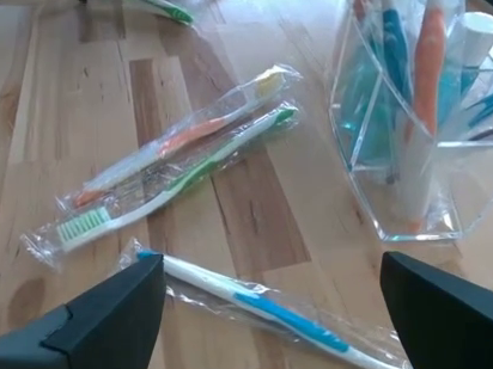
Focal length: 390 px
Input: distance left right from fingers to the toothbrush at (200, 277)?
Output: 3.3cm to the left
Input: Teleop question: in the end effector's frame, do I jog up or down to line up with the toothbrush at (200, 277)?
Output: down
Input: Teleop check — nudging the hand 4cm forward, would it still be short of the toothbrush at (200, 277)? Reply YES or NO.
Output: YES
